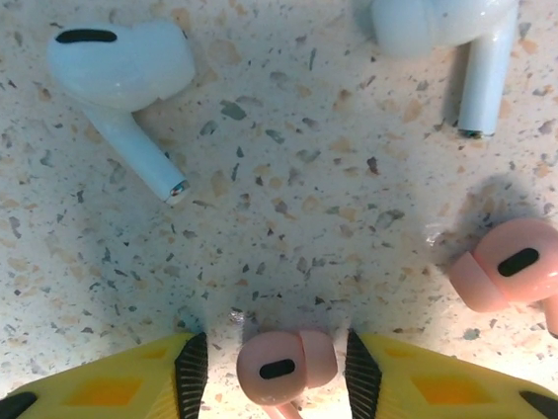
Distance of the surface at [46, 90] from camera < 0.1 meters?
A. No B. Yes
B
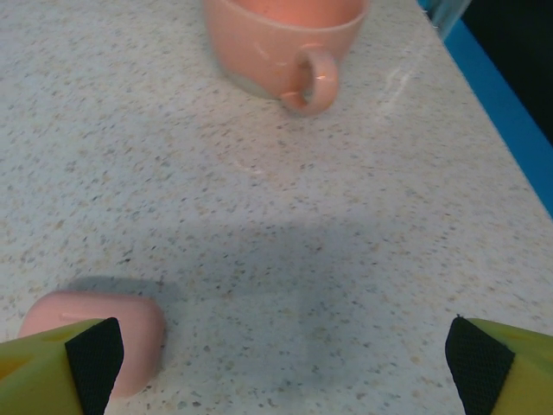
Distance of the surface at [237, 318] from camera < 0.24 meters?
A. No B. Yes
B
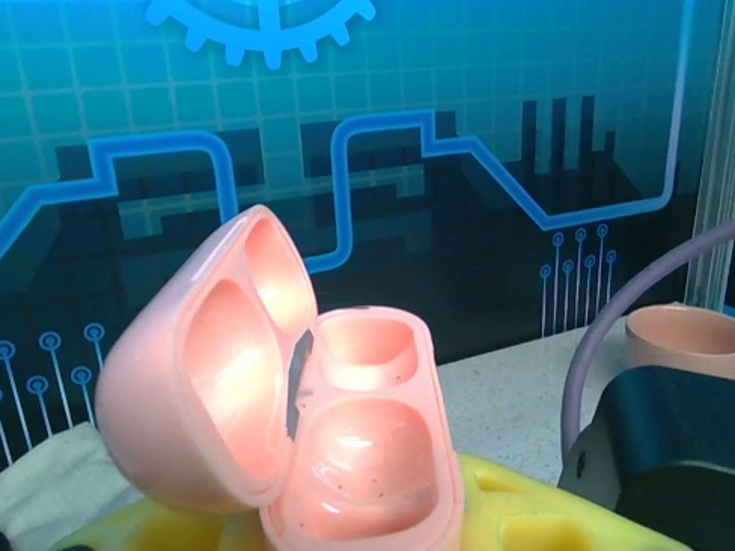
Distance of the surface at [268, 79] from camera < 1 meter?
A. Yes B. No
A
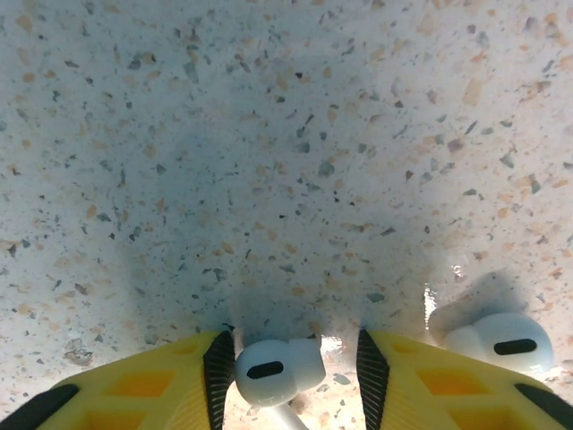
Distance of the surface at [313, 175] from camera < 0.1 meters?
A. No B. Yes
B
